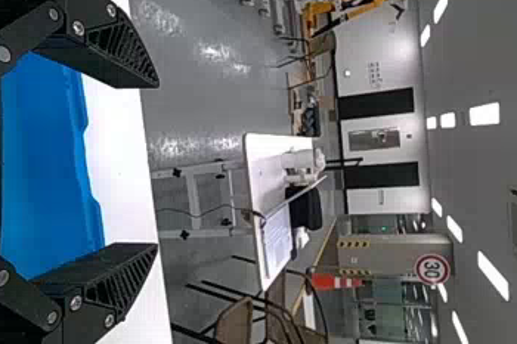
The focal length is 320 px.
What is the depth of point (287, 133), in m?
4.448
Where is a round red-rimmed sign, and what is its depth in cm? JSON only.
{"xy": [432, 267], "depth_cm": 447.9}
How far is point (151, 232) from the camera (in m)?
0.550
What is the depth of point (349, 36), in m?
8.832
